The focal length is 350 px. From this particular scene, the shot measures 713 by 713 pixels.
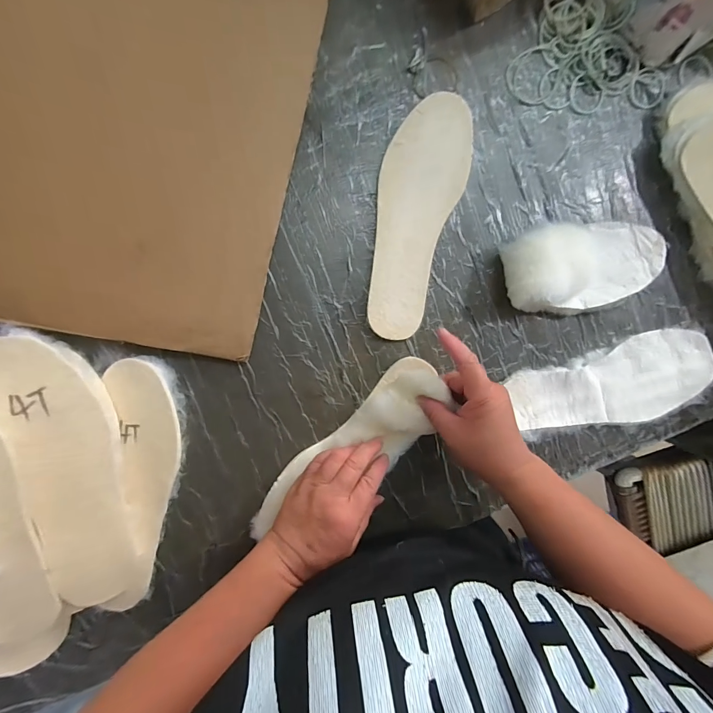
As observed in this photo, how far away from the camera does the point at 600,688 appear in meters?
0.175

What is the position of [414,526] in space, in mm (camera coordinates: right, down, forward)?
(68, 198, 408)

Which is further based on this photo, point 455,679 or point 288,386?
point 288,386

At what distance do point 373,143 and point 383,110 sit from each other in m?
0.035

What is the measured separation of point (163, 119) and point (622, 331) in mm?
645

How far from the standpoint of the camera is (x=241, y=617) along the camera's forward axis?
294 millimetres

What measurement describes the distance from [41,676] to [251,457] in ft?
1.044

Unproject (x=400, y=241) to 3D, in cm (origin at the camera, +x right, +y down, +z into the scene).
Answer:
(4.8, -12.5, 38.2)

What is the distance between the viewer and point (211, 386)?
1.247 ft

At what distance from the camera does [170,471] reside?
1.181 feet

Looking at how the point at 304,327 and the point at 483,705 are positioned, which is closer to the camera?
the point at 483,705

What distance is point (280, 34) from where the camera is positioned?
1.663 feet

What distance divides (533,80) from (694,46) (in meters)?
0.161

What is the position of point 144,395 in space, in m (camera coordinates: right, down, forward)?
(-0.215, 0.040, 0.356)

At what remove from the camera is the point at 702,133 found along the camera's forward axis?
1.197 feet

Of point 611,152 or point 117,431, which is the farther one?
point 611,152

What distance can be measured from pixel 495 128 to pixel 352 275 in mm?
223

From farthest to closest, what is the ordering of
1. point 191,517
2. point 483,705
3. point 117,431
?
1. point 191,517
2. point 117,431
3. point 483,705

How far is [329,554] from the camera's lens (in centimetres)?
32.3

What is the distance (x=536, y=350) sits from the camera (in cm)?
41.3

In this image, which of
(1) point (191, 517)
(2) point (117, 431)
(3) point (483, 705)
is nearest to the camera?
(3) point (483, 705)

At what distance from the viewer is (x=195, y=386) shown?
37.7cm
